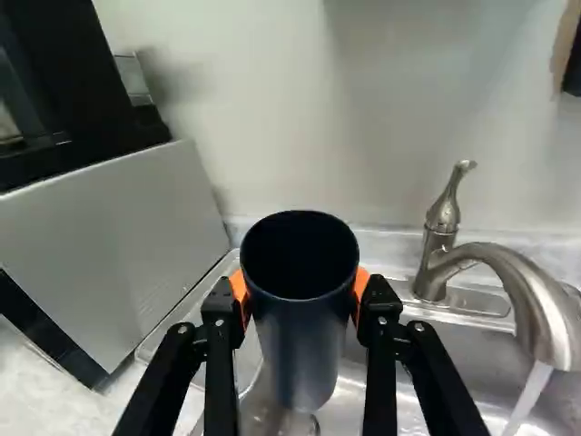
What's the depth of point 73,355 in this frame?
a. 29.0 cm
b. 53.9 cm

a

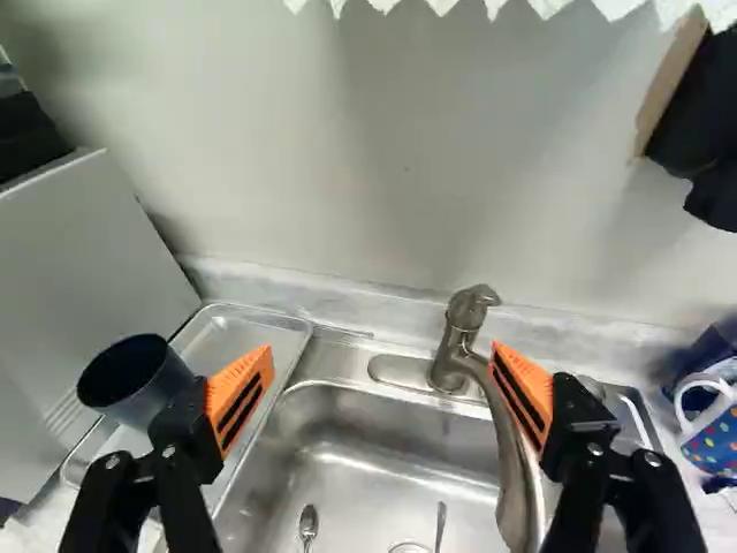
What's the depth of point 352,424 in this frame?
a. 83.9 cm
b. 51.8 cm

b

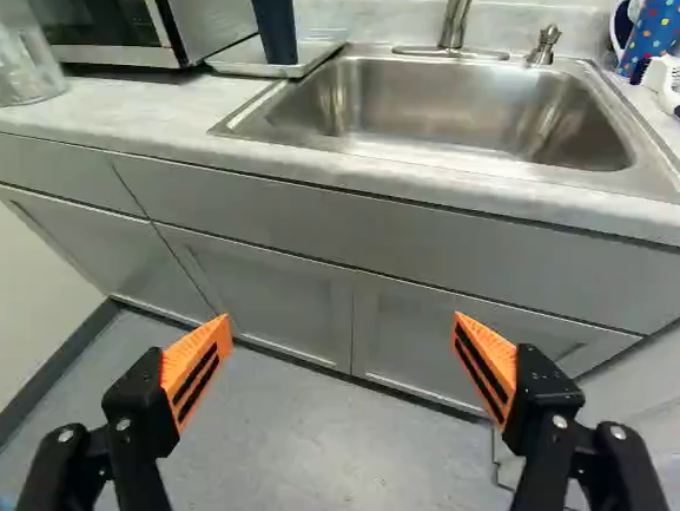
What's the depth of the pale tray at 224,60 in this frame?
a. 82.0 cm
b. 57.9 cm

b

